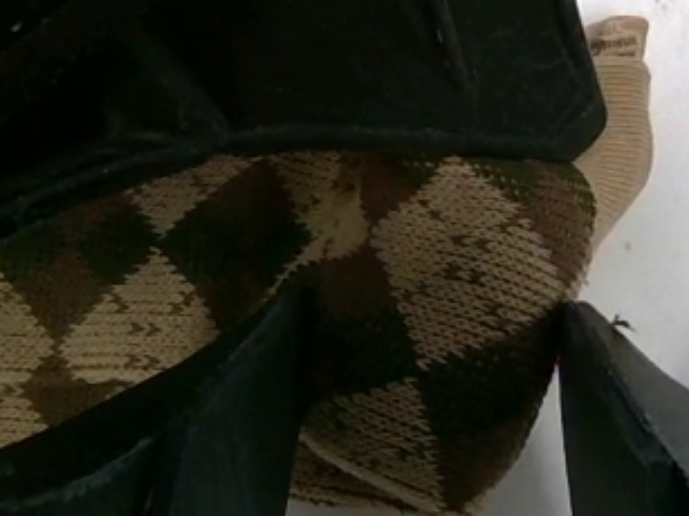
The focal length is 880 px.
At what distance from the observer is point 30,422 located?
15.5 cm

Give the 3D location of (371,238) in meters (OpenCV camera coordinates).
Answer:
(0.005, -0.003, 0.147)

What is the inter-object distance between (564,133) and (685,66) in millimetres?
69

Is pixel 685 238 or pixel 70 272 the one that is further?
pixel 685 238

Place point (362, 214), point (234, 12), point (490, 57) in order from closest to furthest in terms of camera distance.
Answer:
point (234, 12) < point (490, 57) < point (362, 214)

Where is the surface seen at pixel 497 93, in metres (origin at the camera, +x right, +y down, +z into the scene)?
(0.024, -0.026, 0.134)

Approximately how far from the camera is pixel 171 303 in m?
0.161

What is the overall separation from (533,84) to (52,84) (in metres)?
0.077

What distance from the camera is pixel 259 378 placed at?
11.6 cm

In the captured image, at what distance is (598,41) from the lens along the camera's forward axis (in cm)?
18.4

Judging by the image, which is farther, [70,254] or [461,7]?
[70,254]

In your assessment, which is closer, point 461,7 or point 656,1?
point 461,7

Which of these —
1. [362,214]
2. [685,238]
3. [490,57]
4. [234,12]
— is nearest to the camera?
[234,12]

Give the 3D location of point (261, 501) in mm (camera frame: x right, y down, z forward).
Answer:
(-10, 32, 119)

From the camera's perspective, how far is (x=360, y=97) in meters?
0.120

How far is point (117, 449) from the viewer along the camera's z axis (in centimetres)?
8.6

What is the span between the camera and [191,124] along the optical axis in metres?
0.103

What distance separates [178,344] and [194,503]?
6.9 centimetres

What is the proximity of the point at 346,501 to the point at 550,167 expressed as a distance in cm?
6.9

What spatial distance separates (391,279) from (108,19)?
0.071 meters

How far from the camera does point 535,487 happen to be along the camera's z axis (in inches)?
6.62

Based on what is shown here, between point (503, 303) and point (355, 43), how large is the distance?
2.01 inches

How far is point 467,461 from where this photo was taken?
0.487 ft
